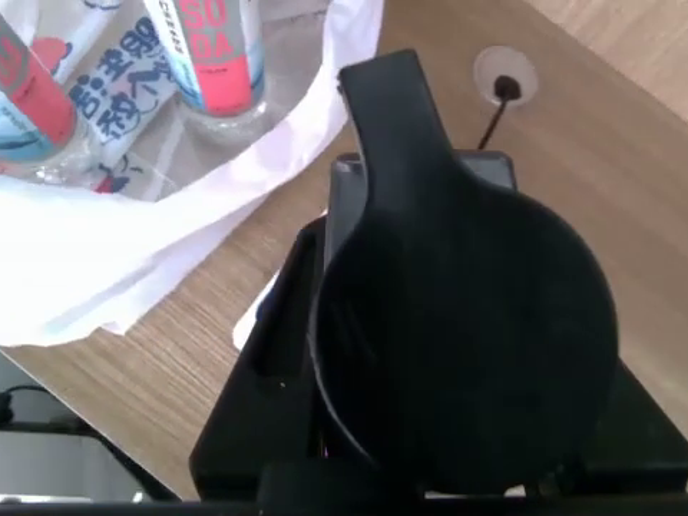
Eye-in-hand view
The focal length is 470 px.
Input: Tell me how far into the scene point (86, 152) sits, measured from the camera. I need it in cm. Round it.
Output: approx. 32 cm
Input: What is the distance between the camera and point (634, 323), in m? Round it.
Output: approx. 0.34 m
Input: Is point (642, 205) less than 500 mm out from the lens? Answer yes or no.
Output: yes
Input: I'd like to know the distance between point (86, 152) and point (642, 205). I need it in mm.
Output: approx. 415 mm
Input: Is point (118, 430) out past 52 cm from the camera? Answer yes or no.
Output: no
